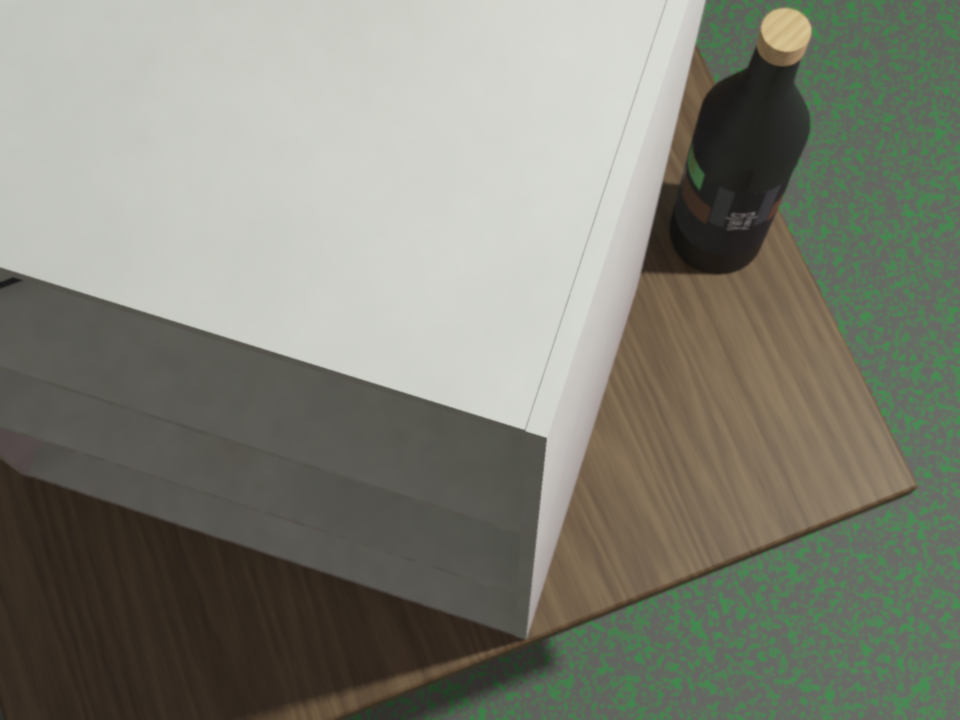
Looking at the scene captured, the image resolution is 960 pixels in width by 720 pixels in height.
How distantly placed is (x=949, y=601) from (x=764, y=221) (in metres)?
0.826

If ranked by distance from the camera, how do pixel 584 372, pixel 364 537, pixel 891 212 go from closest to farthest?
1. pixel 584 372
2. pixel 364 537
3. pixel 891 212

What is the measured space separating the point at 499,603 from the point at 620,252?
45.6 cm

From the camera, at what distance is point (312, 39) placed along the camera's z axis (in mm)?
574

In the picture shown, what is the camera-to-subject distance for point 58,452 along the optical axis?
108.7 centimetres

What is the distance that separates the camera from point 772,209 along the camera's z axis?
1038 mm

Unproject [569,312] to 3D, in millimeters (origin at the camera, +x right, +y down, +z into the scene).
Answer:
(34, -18, 534)

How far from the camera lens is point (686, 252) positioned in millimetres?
1120

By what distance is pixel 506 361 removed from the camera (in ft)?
1.733

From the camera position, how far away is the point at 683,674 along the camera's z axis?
5.475ft

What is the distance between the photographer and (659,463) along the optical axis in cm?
108.5

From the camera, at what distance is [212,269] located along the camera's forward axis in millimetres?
542

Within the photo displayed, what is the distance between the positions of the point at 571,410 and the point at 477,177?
139 millimetres

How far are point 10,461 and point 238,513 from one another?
17.0cm

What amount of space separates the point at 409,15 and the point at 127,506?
605mm

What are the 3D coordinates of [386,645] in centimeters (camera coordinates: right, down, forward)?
(-6.9, 21.0, 104.4)

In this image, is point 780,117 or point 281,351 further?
point 780,117

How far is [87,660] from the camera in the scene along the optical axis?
1045 mm

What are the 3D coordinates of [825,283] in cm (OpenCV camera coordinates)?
(44.3, -9.8, 182.3)

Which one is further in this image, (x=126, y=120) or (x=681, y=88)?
(x=681, y=88)

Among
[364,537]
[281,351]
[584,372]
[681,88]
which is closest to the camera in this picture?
[281,351]

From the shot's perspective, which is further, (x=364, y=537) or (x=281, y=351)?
(x=364, y=537)

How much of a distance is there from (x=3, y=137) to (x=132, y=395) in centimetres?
18.9
